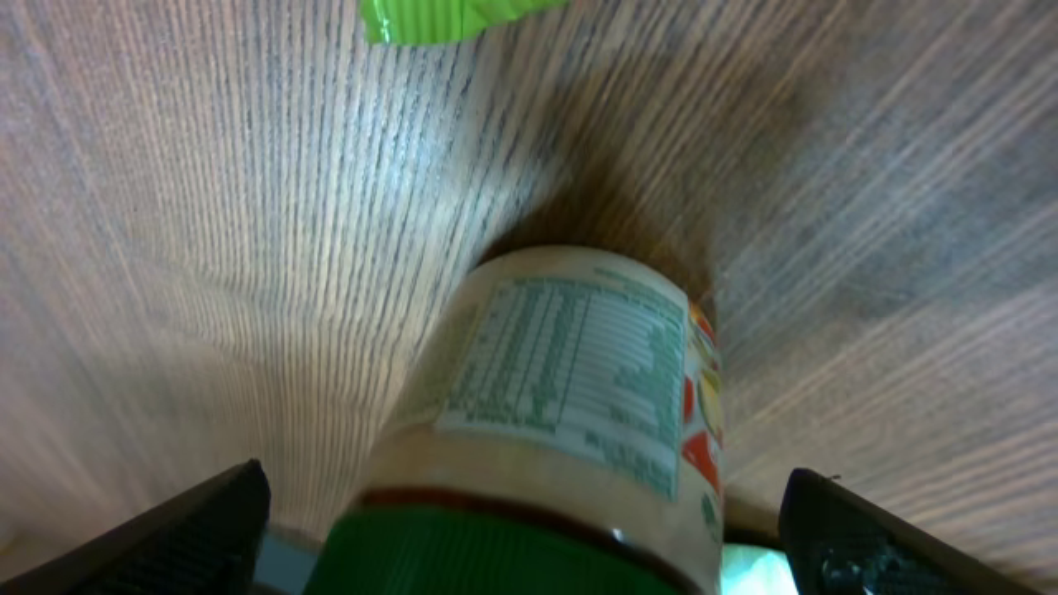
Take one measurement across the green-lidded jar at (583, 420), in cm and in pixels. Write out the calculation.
Real size ≈ 6.0 cm
Edge pixels: (387, 420), (721, 420)
Size in pixels = 721 - 387 = 334 px
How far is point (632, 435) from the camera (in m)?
0.079
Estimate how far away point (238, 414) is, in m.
0.228
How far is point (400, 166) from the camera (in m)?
0.117
